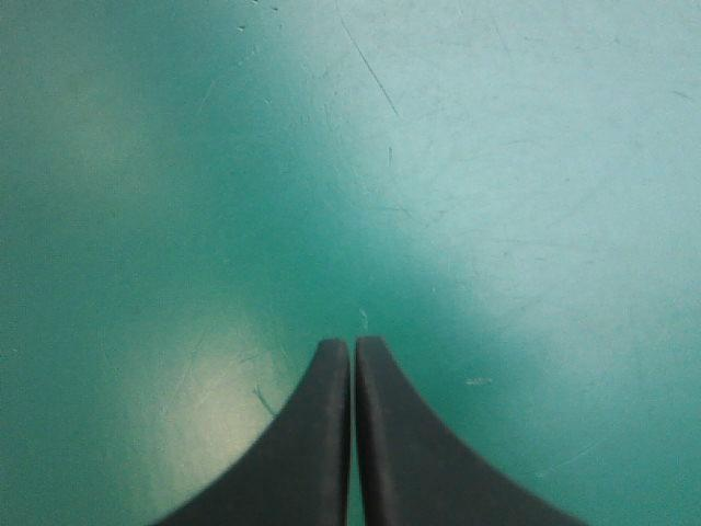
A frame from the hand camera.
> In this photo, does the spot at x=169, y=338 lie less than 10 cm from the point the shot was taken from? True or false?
False
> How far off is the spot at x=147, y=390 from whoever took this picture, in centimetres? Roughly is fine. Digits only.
23
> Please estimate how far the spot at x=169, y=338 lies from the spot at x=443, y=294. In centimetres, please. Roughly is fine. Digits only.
12
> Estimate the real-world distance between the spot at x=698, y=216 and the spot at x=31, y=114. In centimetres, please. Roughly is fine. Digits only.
28
